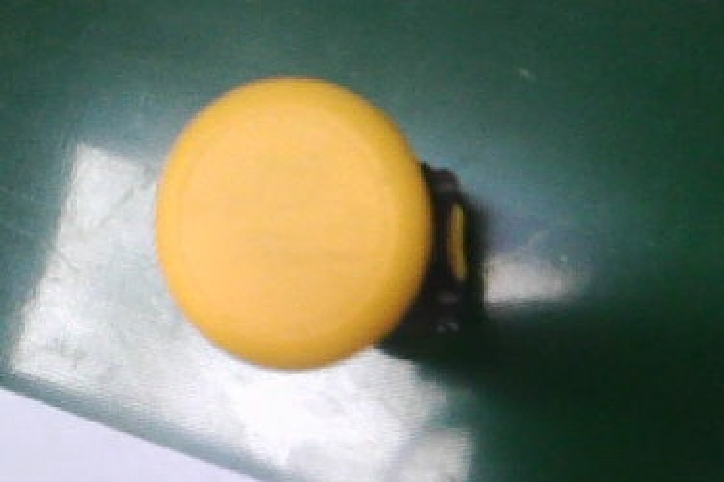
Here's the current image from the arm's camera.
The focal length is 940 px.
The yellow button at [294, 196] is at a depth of 10.6 cm.
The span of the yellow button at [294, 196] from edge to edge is 3.2 cm.
